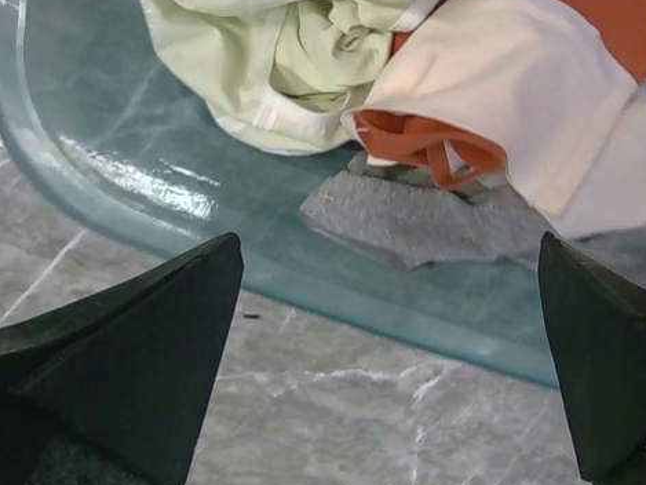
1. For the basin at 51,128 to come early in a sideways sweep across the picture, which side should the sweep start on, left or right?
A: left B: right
A
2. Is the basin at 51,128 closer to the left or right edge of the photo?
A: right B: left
B
